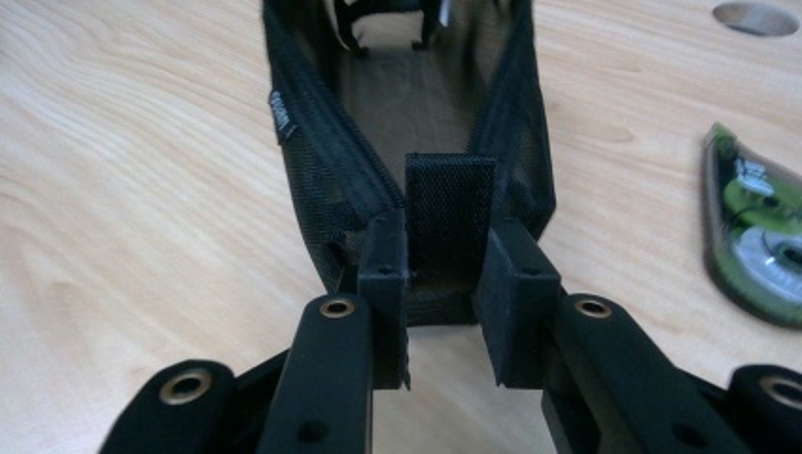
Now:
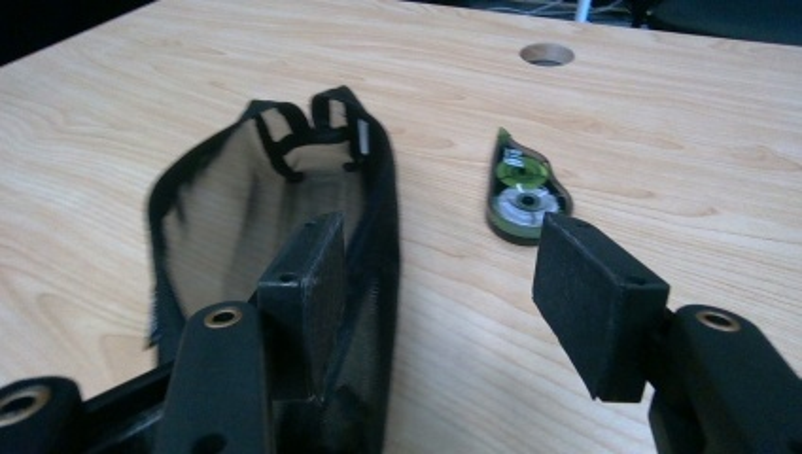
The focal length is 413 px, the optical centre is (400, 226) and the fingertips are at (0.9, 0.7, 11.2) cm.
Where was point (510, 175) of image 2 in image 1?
[753, 205]
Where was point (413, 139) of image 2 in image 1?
[572, 121]
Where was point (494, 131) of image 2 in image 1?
[699, 127]
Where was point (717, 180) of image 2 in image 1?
out of view
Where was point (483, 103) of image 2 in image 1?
[669, 80]
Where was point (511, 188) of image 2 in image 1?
[756, 228]
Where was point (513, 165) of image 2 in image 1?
[754, 189]
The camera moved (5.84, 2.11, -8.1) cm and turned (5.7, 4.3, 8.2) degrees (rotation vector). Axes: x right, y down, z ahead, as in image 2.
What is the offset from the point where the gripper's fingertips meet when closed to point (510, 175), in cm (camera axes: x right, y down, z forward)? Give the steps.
Same point in image 1: (753, 205)
Lens distortion: small
With the camera's turn undone = (753, 205) rotated by (-5.7, -4.3, -8.2) degrees = (698, 201)
Shift in x = 698 - 510 = 188 px
Pixels from centre = 698 - 400 = 298 px
Depth = (focal length * move right - pixels from centre * move ahead) / shift = (413 * 5.84 - 298 * (-8.1)) / 188 = (2411.92 - (-2413.8)) / 188 = 4825.72 / 188 = 25.7 cm
Right of the camera = (x - centre x) * depth / focal length = (510 - 400) * 25.7 / 413 = 6.8 cm
Down from the camera = (y - centre y) * depth / focal length = (175 - 226) * 25.7 / 413 = -3.2 cm
Offset = (right, down, depth) - fingertips = (6.8, -3.2, 25.7) - (0.9, 0.7, 11.2) = (5.9, -3.9, 14.5) cm
Between the fingers? no
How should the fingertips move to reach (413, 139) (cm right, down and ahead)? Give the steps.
Same point in image 1: (572, 121)
Lens distortion: small
With the camera's turn undone = (572, 121) rotated by (-5.7, -4.3, -8.2) degrees = (521, 146)
Shift in x = 521 - 413 = 108 px
Pixels from centre = 521 - 400 = 121 px
Depth = (focal length * move right - pixels from centre * move ahead) / shift = (413 * 5.84 - 121 * (-8.1)) / 108 = (2411.92 - (-980.1)) / 108 = 3392.02 / 108 = 31.4 cm
Right of the camera = (x - centre x) * depth / focal length = (413 - 400) * 31.4 / 413 = 1.0 cm
Down from the camera = (y - centre y) * depth / focal length = (139 - 226) * 31.4 / 413 = -6.6 cm
Offset = (right, down, depth) - fingertips = (1.0, -6.6, 31.4) - (0.9, 0.7, 11.2) = (0.1, -7.3, 20.2) cm
Between the fingers? no
